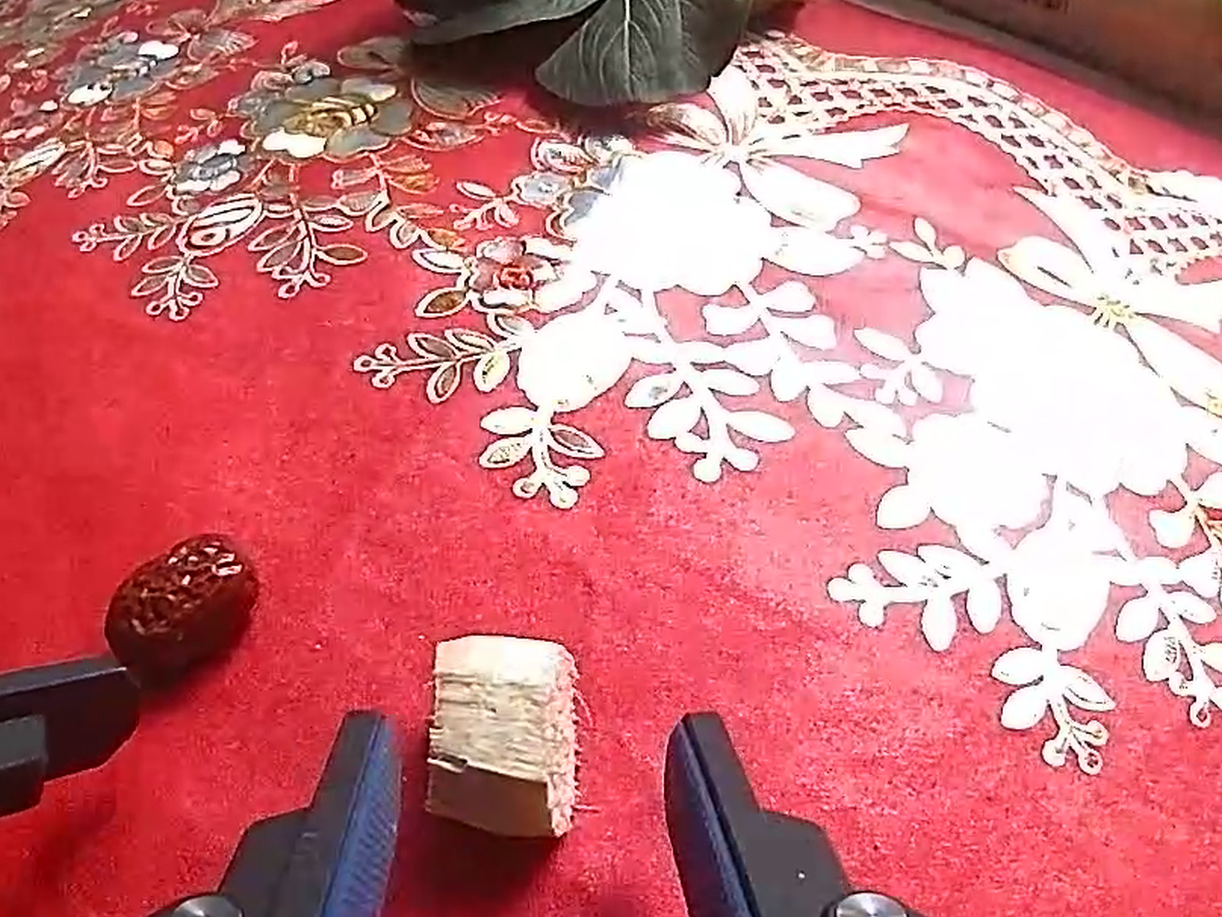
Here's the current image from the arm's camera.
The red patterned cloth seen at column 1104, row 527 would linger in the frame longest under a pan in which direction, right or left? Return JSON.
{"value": "right"}

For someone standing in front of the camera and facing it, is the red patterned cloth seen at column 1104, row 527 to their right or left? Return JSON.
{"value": "left"}

